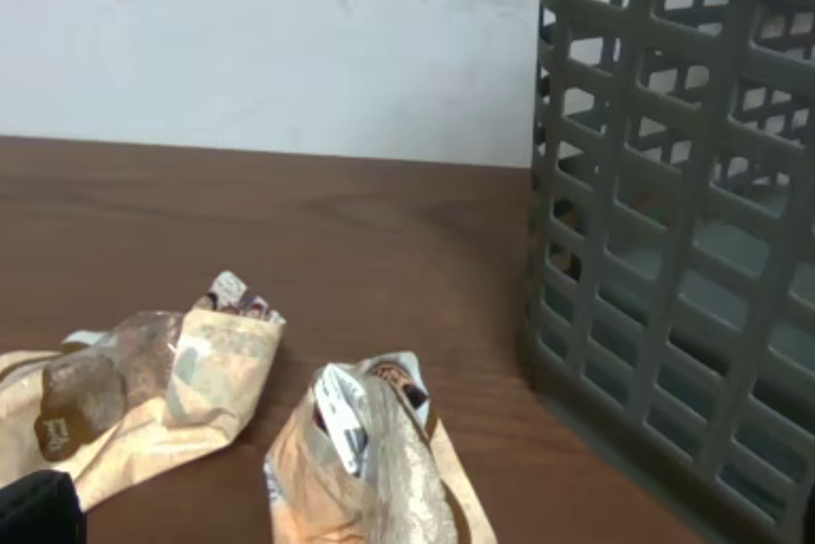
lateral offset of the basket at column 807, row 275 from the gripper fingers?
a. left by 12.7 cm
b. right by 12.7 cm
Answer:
b
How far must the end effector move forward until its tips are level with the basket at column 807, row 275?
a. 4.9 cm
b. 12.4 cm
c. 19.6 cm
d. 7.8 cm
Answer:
b
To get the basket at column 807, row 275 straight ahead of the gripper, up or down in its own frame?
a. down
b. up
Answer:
a
